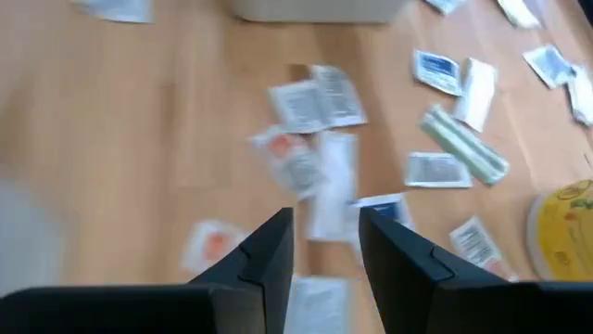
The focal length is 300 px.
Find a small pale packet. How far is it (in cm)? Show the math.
Pixel: (437, 171)
Edges: (438, 188), (439, 153)
Apparent size = √((439 - 438)² + (188 - 153)²) = 35 px
Real size ≈ 3.2 cm
Distance from the camera = focal length · real size / apparent size = 300 · 3.2 / 35 = 27.4 cm
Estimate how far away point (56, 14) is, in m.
0.24
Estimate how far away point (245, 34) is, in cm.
26.9
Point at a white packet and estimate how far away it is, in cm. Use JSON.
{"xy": [473, 107], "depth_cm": 29.4}
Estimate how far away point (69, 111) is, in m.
0.21
